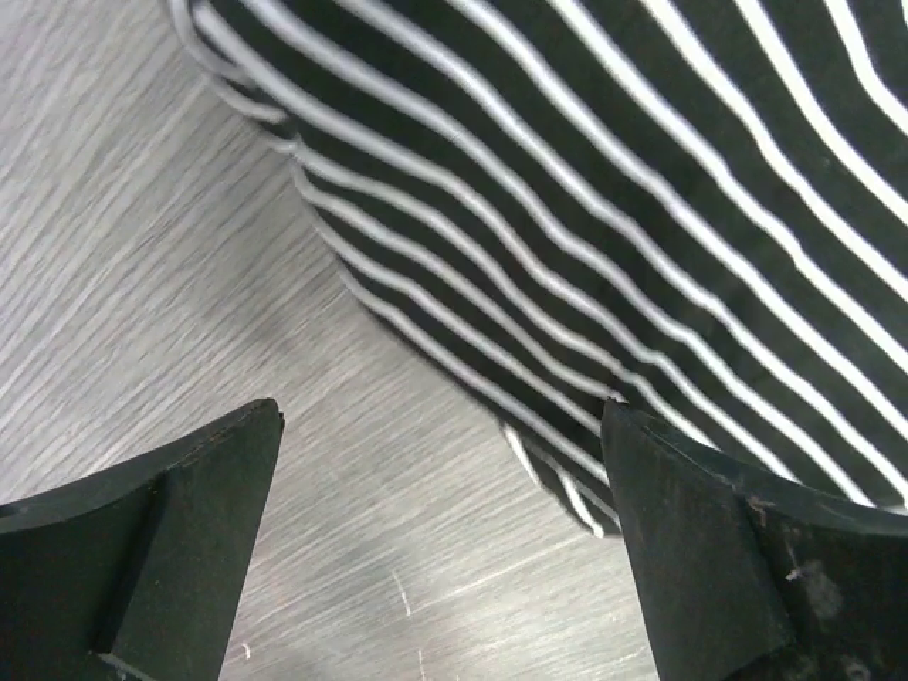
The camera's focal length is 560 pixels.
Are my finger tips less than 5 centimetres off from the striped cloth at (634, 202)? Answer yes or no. no
